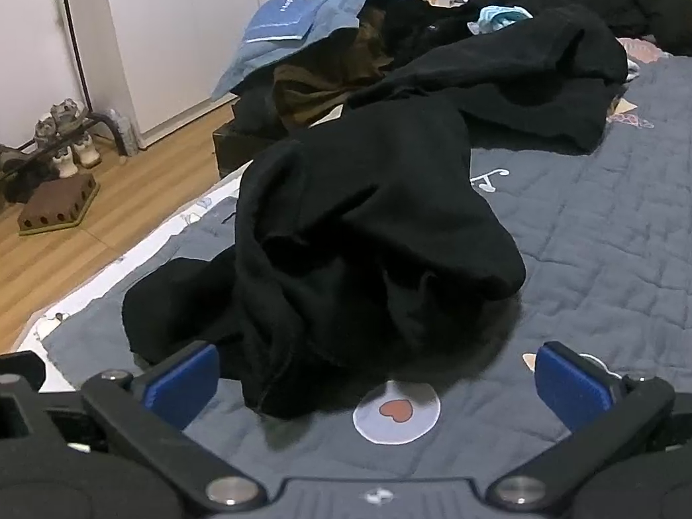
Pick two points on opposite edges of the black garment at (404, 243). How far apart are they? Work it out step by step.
True span ≈ 23.0 cm
Opposite edges: (329, 122), (463, 337)
Span in pixels = √((463 - 329)² + (337 - 122)²) = 253 px
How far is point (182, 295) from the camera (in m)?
0.427
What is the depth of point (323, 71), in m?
1.111
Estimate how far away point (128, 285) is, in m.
0.523
